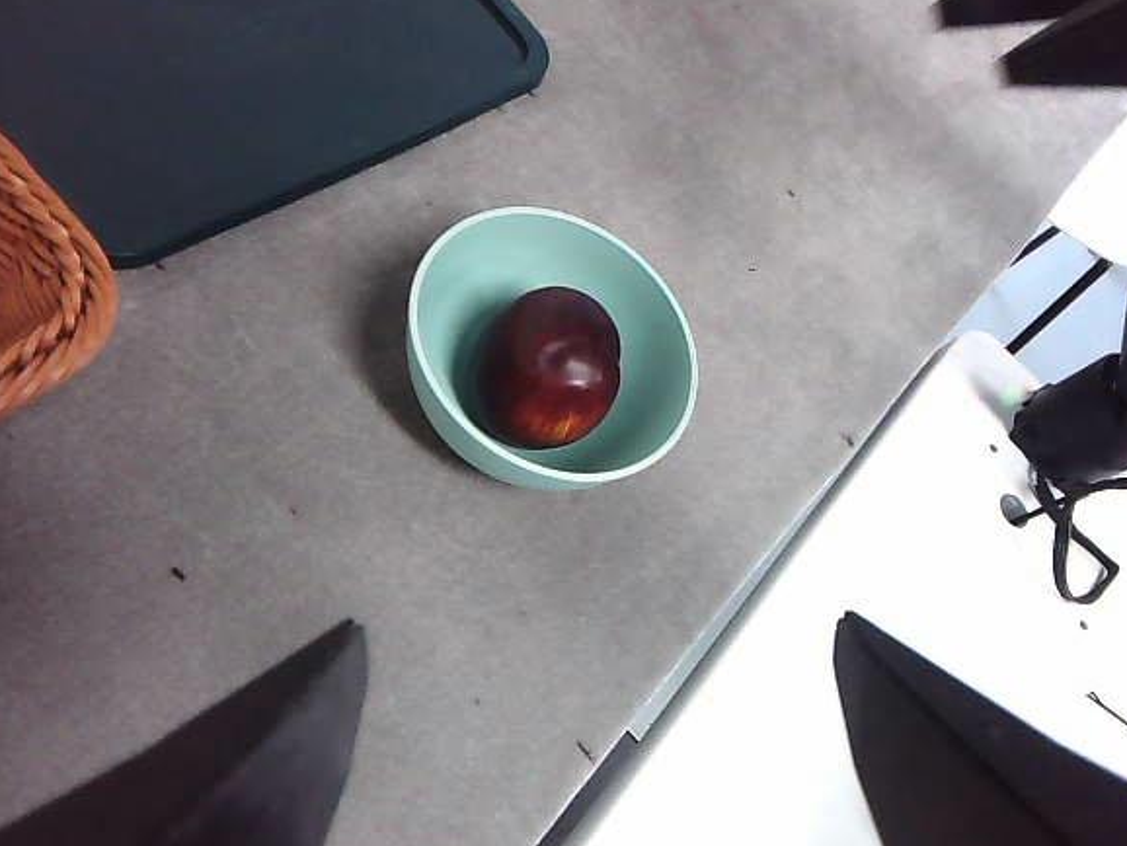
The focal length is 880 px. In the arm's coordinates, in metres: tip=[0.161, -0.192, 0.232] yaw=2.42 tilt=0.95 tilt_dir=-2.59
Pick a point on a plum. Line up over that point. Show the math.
Plum: pixel (548, 367)
Where the gripper would land: (363, 826)
Error right in the picture ≈ 0.040 m
Error up in the picture ≈ 0.156 m
Picture right, in the arm's axes = (cos(yaw), sin(yaw)) = (cos(2.42), sin(2.42)) = (-0.751, 0.661)
Picture up, in the arm's axes = (-sin(yaw), cos(yaw)) = (-0.661, -0.751)
Move = error right × picture right + error up × picture up = 0.040 × (-0.751, 0.661) + 0.156 × (-0.661, -0.751) = (-0.133, -0.091) m
Target = tip + move = (0.161, -0.192) + (-0.133, -0.091) = (0.028, -0.283) m
Length of the move = √((-0.133)² + (-0.091)²) = 0.161 m
Lined up already (within 0.02 m)? 0.161 ≥ 0.02, so no
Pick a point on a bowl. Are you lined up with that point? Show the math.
Bowl: pixel (447, 281)
Where the gripper would land: (363, 826)
Error right in the picture ≈ 0.000 m
Error up in the picture ≈ 0.200 m
Picture right, in the arm's axes = (cos(yaw), sin(yaw)) = (cos(2.42), sin(2.42)) = (-0.751, 0.661)
Picture up, in the arm's axes = (-sin(yaw), cos(yaw)) = (-0.661, -0.751)
Move = error right × picture right + error up × picture up = 0.000 × (-0.751, 0.661) + 0.200 × (-0.661, -0.751) = (-0.132, -0.150) m
Target = tip + move = (0.161, -0.192) + (-0.132, -0.150) = (0.029, -0.342) m
Length of the move = √((-0.132)² + (-0.150)²) = 0.200 m
Lined up (within 0.02 m)? 0.200 ≥ 0.02, so no
